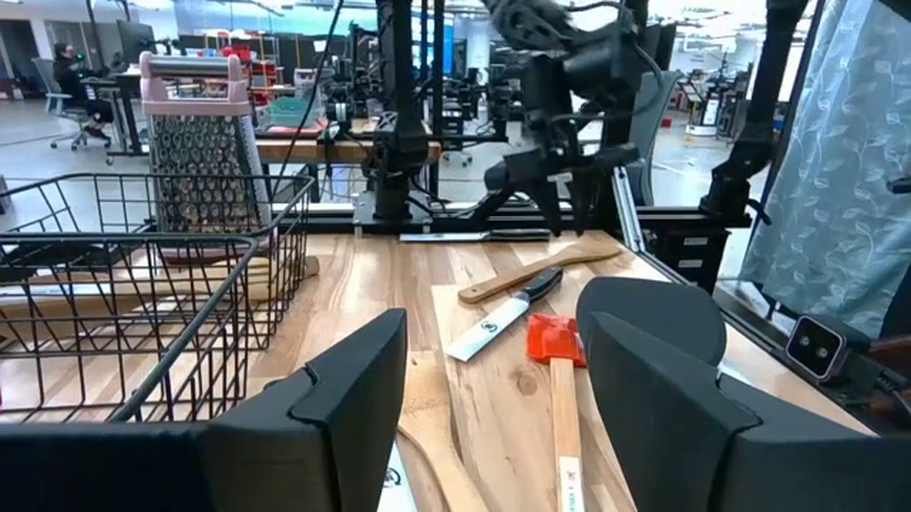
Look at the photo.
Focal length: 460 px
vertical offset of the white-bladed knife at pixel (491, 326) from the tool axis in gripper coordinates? down: 16.8 centimeters
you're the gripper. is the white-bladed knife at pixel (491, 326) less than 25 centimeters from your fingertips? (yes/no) no
